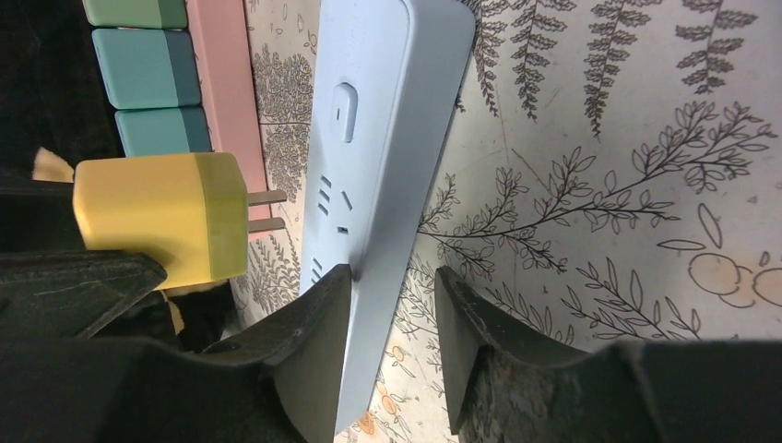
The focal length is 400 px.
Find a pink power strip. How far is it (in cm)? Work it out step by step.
Pixel: (219, 39)
Endpoints: (202, 99), (253, 92)
Size in the image = sqrt((253 - 202)^2 + (99 - 92)^2) = 51 px
True size ≈ 3.0 cm
Depth = focal length * true size / size in the image = 400 * 3.0 / 51 = 23.5 cm
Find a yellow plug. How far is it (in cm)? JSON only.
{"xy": [161, 205], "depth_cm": 11.3}
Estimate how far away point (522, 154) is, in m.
0.114
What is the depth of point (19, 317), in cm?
10.8
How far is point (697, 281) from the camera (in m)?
0.088
